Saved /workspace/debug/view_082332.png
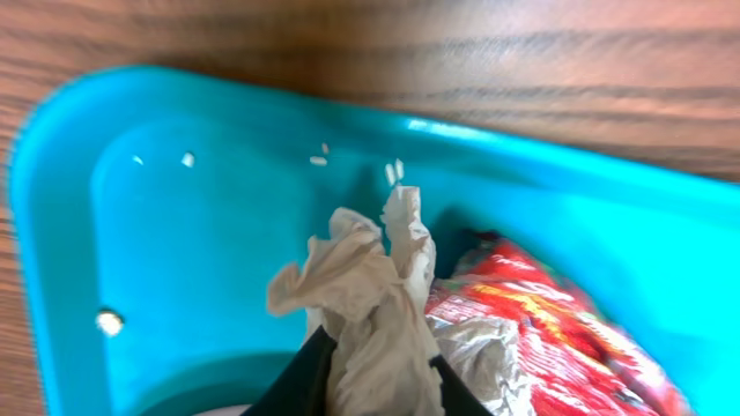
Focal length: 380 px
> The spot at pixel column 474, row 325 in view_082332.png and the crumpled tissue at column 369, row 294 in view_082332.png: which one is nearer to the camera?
crumpled tissue at column 369, row 294 in view_082332.png
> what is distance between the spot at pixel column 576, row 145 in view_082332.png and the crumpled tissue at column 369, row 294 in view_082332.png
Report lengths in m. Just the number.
0.081
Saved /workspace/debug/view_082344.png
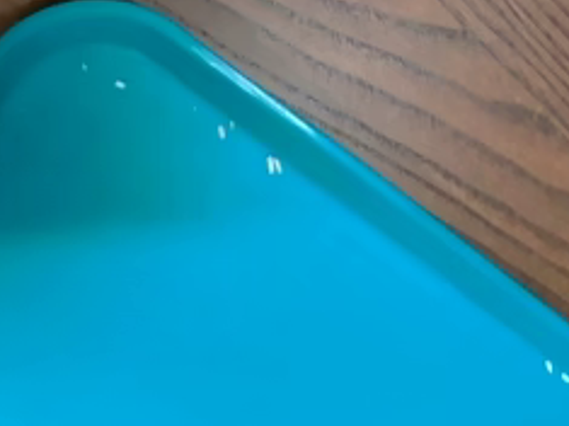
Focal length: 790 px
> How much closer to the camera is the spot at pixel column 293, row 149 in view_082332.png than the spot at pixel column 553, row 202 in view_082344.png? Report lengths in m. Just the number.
0.223
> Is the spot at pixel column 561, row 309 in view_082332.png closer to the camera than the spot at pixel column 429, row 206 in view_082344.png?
yes
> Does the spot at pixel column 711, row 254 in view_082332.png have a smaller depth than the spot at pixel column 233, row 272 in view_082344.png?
yes
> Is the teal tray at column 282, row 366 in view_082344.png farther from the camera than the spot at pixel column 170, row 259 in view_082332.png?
yes
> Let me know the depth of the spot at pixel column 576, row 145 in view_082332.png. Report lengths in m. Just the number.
0.116
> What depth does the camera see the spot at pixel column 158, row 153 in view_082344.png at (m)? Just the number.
0.290
